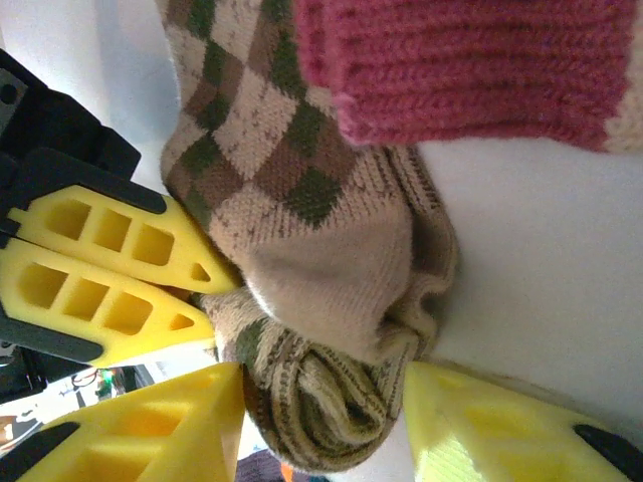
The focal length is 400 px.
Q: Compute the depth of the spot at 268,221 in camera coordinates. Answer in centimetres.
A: 9.6 cm.
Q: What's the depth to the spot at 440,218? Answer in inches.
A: 3.2 in.
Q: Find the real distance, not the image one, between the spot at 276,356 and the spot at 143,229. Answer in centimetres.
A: 5.8 cm.
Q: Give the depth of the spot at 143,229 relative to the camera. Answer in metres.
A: 0.115 m.
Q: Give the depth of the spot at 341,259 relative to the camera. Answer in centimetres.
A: 8.5 cm.
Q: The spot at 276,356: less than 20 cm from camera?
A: Yes.
